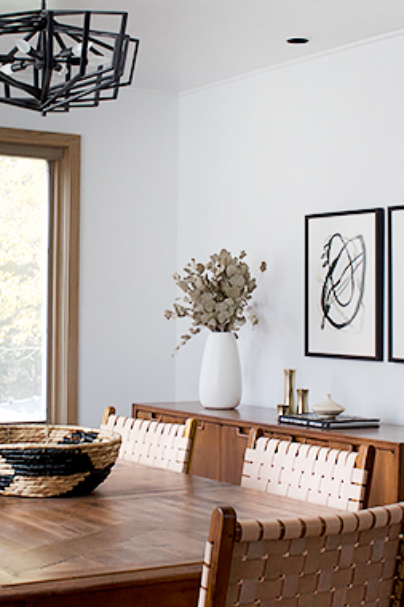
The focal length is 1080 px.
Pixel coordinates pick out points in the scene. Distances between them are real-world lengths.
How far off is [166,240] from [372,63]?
1731 millimetres

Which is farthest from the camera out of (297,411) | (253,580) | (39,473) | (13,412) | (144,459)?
(13,412)

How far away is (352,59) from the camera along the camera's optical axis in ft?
15.9

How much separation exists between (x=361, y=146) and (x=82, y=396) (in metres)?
2.01

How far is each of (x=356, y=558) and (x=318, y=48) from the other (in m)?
3.34

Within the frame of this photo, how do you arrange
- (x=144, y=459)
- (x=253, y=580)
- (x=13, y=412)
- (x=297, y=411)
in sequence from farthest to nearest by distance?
(x=13, y=412)
(x=297, y=411)
(x=144, y=459)
(x=253, y=580)

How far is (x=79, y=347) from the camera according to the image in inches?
223

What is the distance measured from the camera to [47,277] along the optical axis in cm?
571

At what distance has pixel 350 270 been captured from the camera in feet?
15.7

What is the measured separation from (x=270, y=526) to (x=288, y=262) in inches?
134

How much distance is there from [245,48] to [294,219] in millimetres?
832

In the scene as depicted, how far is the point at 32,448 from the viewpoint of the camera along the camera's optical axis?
9.35 ft

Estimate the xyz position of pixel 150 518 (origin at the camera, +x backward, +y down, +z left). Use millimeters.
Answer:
(-2636, 519, 125)

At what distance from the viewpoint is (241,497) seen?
2.95 m

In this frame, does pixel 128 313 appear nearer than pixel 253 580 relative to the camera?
No

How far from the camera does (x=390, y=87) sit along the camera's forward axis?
15.2 feet

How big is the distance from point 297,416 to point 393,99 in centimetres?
140

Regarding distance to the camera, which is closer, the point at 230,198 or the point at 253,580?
the point at 253,580

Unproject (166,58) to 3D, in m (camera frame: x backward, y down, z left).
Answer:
(-5.12, -1.16, 0.17)

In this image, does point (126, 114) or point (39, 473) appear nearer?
point (39, 473)

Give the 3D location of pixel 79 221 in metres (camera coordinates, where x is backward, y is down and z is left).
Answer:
(-5.68, -0.43, 0.65)

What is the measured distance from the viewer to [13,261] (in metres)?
5.59

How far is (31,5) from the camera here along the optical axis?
4.38m
